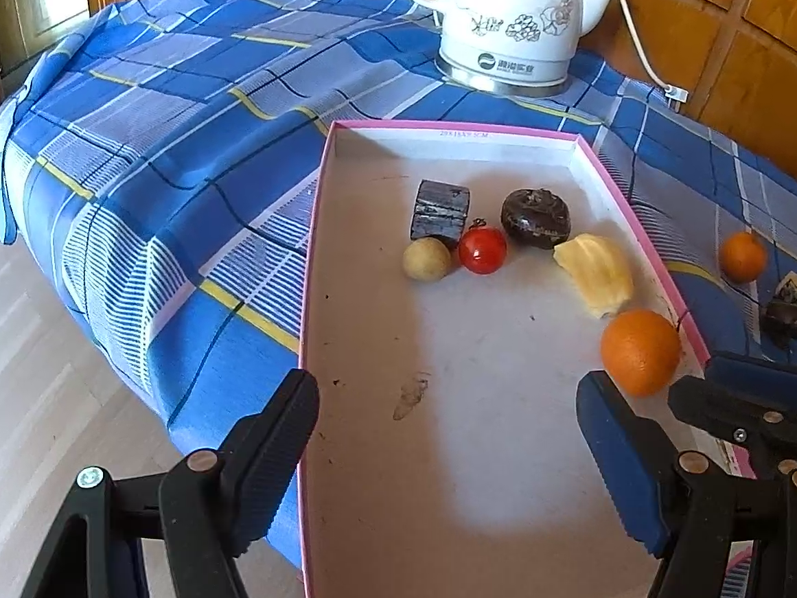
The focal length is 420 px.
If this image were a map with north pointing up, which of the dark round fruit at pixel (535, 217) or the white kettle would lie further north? the white kettle
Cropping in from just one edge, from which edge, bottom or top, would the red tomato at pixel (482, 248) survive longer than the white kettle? top
